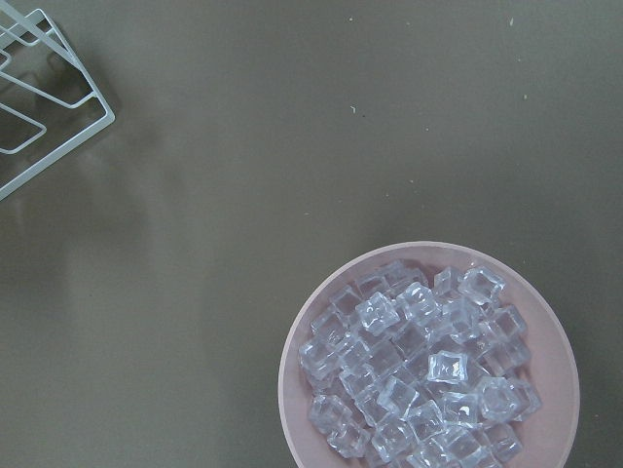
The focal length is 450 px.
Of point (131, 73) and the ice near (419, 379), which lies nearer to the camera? ice near (419, 379)
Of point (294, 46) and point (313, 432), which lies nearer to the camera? point (313, 432)
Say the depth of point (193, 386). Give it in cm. 40.5
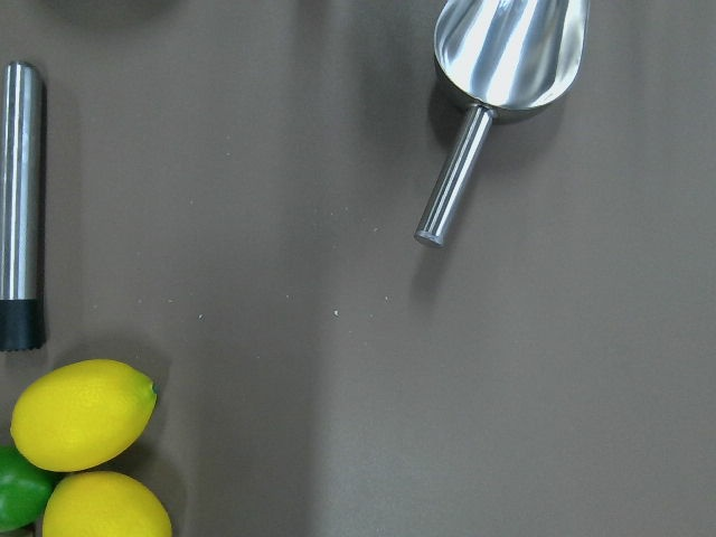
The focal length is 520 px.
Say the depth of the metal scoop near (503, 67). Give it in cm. 35.1
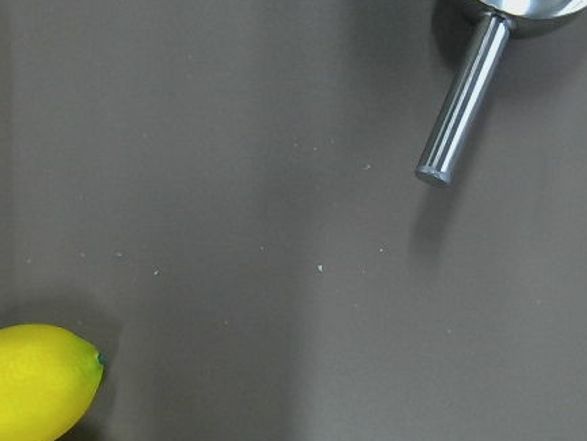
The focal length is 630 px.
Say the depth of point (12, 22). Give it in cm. 40.1
